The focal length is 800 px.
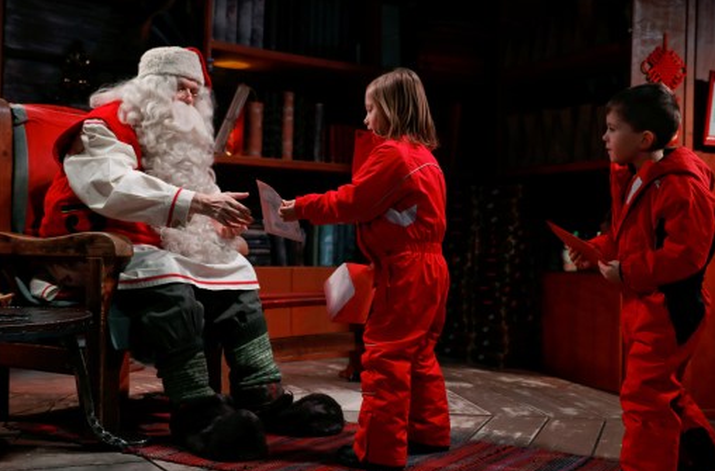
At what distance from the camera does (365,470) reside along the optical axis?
202 cm

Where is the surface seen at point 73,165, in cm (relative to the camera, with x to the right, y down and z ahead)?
(-78, -19, 222)

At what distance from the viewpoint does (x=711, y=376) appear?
337 centimetres

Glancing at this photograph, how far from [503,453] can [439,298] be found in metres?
0.49

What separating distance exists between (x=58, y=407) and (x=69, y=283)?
2.25ft

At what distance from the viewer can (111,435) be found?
6.97 feet

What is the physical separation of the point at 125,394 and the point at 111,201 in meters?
0.74

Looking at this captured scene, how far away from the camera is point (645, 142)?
5.99ft

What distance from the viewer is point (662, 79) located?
10.8ft

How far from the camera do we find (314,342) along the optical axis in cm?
307

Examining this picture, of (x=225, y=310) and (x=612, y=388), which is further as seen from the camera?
(x=612, y=388)

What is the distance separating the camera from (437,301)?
6.91 ft

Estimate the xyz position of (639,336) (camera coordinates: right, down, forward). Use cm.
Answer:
(61, 22, 173)

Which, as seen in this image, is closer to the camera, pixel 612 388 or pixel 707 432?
pixel 707 432

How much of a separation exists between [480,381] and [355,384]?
0.56 m

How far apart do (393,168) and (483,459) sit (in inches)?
32.2

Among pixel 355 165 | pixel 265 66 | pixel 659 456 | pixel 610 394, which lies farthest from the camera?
pixel 265 66

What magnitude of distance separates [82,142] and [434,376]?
1179 millimetres

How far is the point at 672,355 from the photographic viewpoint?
169cm

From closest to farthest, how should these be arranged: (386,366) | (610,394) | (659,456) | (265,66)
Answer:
1. (659,456)
2. (386,366)
3. (610,394)
4. (265,66)

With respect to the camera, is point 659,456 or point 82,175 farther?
point 82,175

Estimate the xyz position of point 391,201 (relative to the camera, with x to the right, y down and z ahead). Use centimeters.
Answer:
(9, -9, 208)

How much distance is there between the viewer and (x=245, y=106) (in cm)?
380
